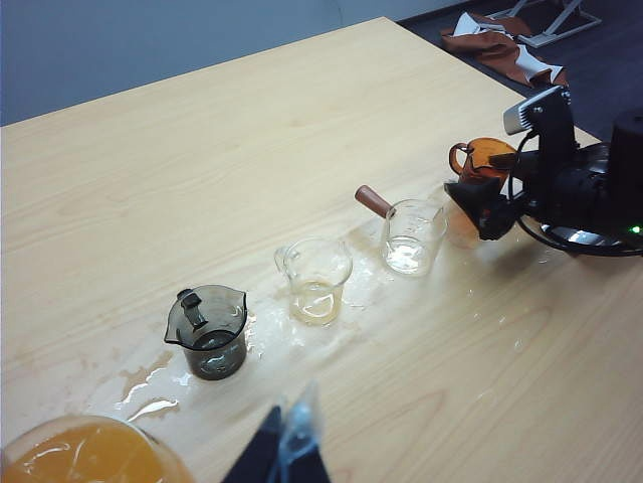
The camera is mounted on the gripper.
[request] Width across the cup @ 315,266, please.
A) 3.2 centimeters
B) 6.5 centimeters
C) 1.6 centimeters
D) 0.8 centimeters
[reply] B) 6.5 centimeters
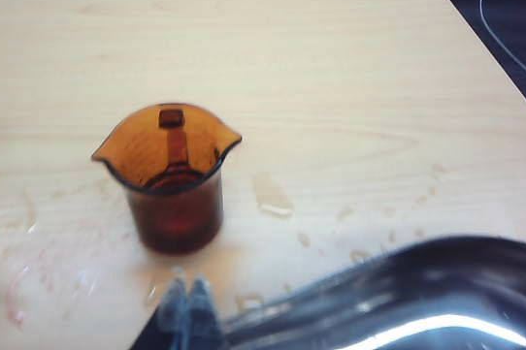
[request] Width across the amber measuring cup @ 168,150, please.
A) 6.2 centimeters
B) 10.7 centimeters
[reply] A) 6.2 centimeters
